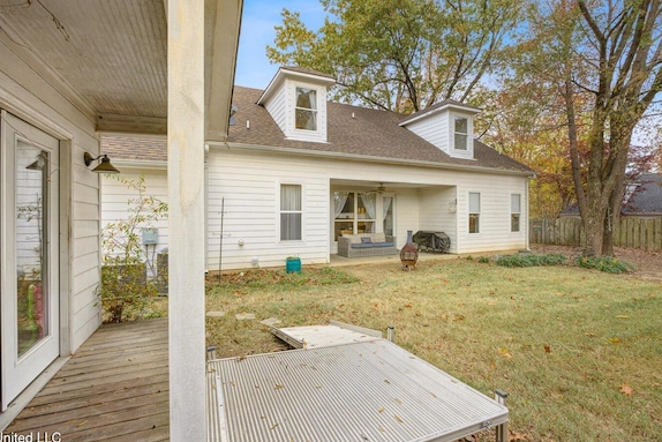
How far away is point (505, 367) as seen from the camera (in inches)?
127

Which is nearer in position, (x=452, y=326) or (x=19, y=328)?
(x=19, y=328)

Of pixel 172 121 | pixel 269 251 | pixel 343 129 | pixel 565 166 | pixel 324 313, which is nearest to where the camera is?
pixel 172 121

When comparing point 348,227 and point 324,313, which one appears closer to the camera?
point 324,313

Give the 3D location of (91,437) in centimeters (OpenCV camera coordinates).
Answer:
(-142, 128, 187)

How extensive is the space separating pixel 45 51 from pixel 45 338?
234 centimetres

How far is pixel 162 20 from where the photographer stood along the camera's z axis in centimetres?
191

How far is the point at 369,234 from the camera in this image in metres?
10.9

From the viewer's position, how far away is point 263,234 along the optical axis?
8.07 m

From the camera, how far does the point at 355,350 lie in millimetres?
3020

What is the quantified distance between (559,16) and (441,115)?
13.4 ft

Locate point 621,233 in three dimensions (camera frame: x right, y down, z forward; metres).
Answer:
(12.44, 0.54, 13.61)

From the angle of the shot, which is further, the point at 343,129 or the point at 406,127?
the point at 406,127

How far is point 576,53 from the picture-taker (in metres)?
8.65

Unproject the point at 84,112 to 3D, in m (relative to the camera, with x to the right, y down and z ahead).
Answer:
(-2.77, -1.22, 3.46)

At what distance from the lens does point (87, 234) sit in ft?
11.6

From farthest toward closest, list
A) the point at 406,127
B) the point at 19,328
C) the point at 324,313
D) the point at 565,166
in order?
the point at 565,166
the point at 406,127
the point at 324,313
the point at 19,328

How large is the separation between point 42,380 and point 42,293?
2.32 ft

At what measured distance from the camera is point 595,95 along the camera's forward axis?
9444 millimetres

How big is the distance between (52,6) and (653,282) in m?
10.7

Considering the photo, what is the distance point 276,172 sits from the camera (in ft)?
26.9

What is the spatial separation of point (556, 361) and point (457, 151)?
9272 mm

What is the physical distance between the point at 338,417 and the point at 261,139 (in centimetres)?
724
